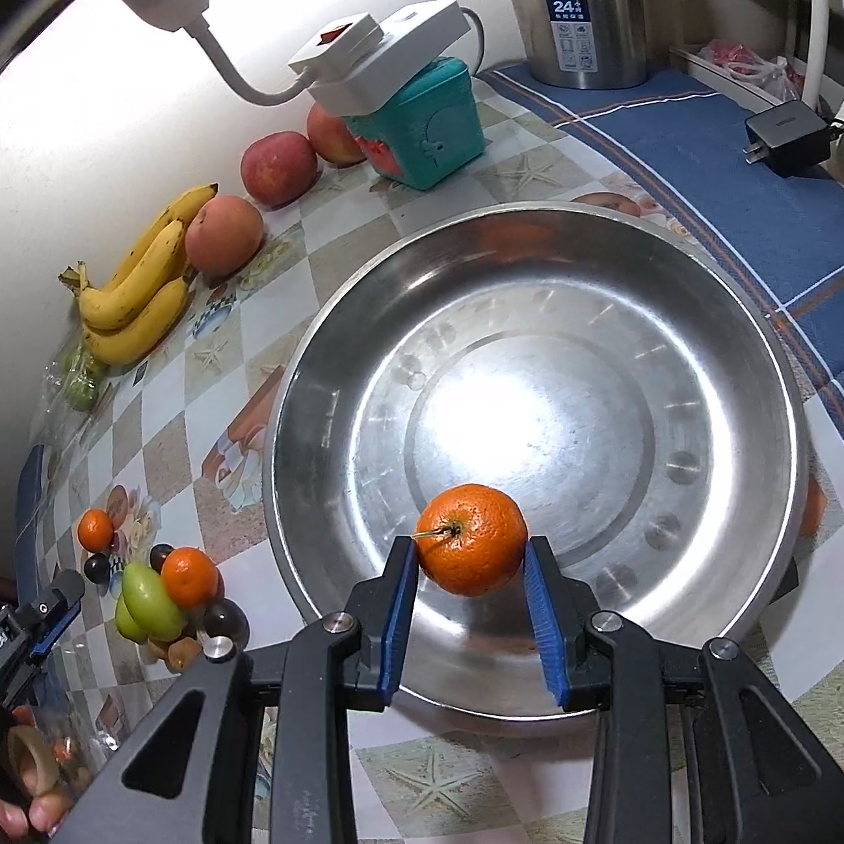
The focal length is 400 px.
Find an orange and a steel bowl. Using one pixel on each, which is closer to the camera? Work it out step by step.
Orange: at (476, 551), depth ~ 11.7 cm
Steel bowl: at (567, 357), depth ~ 18.2 cm
Compare the depths: 11.7 < 18.2
Closer to the camera: orange
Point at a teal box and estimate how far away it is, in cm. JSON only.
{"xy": [426, 132], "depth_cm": 20.1}
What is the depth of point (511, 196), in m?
0.223
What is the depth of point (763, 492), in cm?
12.4
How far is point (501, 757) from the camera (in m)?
0.138
